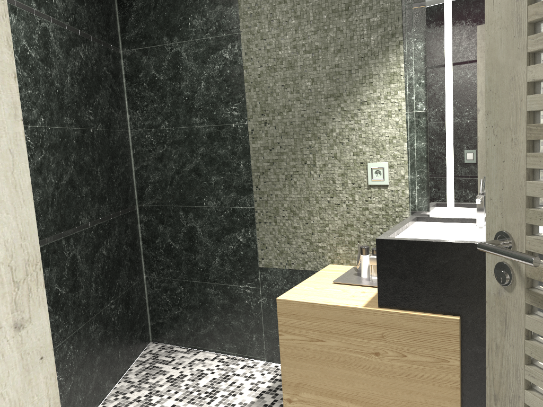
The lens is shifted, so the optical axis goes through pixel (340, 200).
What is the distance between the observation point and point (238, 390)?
284 cm

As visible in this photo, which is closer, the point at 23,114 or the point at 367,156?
the point at 23,114

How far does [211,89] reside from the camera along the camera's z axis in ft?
10.0

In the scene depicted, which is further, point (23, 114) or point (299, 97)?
point (299, 97)

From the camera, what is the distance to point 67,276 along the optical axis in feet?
8.08

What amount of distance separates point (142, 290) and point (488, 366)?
292 cm

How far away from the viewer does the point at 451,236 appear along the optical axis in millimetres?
2391

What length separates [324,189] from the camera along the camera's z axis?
9.28 feet

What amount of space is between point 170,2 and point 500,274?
288cm

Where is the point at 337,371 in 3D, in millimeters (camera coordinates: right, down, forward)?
(-18, 821, 2222)

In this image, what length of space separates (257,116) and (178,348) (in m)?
1.85

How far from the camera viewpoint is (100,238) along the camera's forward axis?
2.86m

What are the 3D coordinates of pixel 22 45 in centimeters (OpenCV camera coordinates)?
(-150, -73, 218)

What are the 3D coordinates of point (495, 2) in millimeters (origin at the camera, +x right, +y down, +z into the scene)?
(376, -481, 1130)

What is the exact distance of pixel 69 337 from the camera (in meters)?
2.45

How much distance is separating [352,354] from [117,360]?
5.72 feet

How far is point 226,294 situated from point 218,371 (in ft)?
1.66

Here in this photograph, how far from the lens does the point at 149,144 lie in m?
3.33

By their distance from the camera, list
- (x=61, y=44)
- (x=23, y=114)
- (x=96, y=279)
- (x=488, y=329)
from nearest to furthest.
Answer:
(x=488, y=329) < (x=23, y=114) < (x=61, y=44) < (x=96, y=279)

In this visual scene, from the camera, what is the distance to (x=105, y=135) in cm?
300

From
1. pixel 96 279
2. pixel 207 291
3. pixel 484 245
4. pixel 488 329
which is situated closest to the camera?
pixel 484 245

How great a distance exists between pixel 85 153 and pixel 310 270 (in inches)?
59.5

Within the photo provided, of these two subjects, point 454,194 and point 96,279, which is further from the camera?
point 96,279
